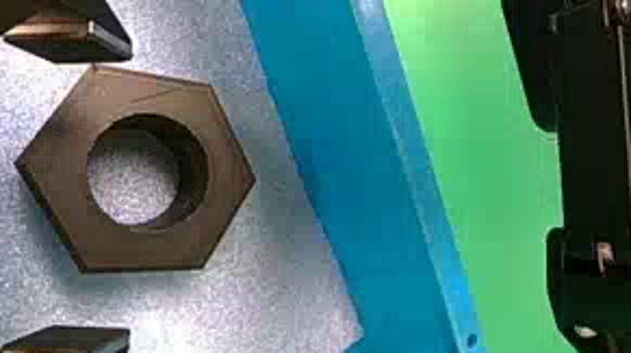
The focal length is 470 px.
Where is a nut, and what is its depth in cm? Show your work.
Location: (220, 176)
Edges: (72, 259), (209, 86)
Apparent size = sqrt((209 - 72)^2 + (259 - 86)^2) = 221 px
Physical size ≈ 9.5 cm
Distance = focal length * physical size / apparent size = 470 * 9.5 / 221 = 20.2 cm
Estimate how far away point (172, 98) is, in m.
0.209
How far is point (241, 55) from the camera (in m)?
0.272
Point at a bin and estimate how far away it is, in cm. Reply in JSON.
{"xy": [389, 148], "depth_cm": 23.5}
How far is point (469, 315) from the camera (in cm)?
25.5
